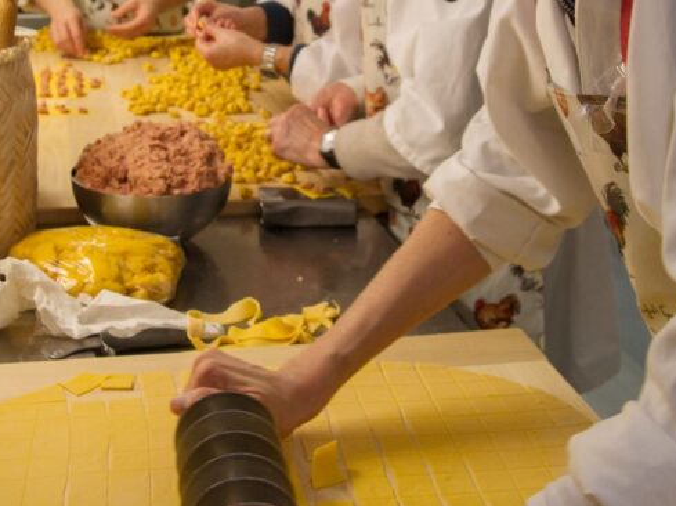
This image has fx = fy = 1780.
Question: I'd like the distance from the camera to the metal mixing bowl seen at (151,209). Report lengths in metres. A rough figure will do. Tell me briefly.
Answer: The camera is separated from the metal mixing bowl seen at (151,209) by 2.33 m.

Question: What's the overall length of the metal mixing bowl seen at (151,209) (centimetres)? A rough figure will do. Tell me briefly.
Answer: The maximum extent of the metal mixing bowl seen at (151,209) is roughly 19 cm.

